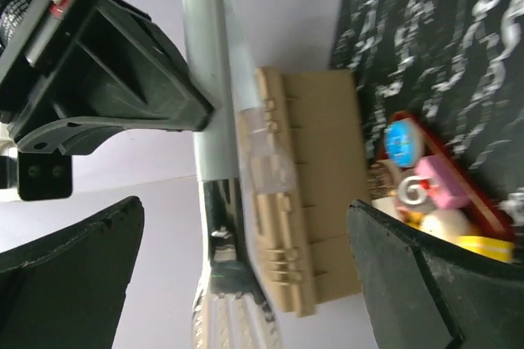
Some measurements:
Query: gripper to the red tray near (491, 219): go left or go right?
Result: The red tray near (491, 219)? right.
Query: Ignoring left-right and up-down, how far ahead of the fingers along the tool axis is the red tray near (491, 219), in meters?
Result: Estimated 0.105 m.
